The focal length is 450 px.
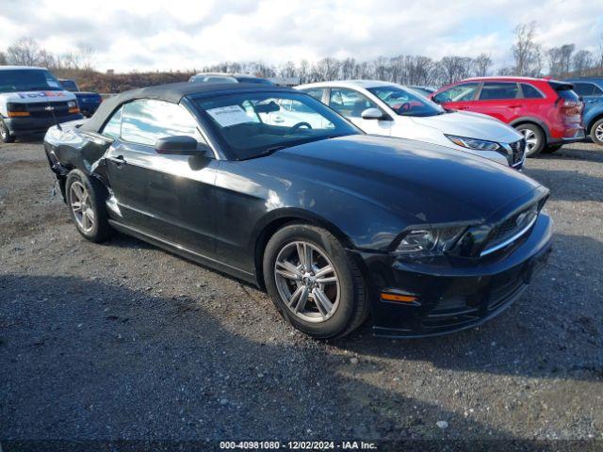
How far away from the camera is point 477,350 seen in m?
2.78

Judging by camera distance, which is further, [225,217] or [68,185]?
[68,185]

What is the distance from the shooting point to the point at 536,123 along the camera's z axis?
8.92 m

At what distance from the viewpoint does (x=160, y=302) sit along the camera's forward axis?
3.47 m

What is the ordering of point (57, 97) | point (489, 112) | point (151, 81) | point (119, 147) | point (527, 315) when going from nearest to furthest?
point (527, 315), point (119, 147), point (489, 112), point (57, 97), point (151, 81)

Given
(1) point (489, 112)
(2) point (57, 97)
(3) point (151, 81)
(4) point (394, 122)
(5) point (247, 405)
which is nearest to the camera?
(5) point (247, 405)

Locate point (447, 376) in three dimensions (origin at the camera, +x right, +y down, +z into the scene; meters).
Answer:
(0.83, 0.86, 2.59)

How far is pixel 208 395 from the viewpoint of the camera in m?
2.48

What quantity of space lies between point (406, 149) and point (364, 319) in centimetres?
142

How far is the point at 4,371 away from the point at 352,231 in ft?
7.39

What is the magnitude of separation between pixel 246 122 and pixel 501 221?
200cm

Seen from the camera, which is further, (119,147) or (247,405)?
(119,147)

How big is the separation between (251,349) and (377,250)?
1.07 meters

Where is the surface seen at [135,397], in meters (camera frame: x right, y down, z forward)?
(-0.91, 0.94, 2.47)

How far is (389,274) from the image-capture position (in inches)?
96.3

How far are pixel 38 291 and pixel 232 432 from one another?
2377 mm

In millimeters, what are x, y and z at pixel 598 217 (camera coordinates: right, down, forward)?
(3469, -93, 5273)

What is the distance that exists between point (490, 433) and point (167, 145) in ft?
8.45

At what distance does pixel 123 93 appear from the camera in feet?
13.9

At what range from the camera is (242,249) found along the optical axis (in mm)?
3090

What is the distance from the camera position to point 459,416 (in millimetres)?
2287

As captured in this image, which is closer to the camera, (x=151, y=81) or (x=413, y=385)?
(x=413, y=385)

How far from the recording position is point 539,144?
350 inches
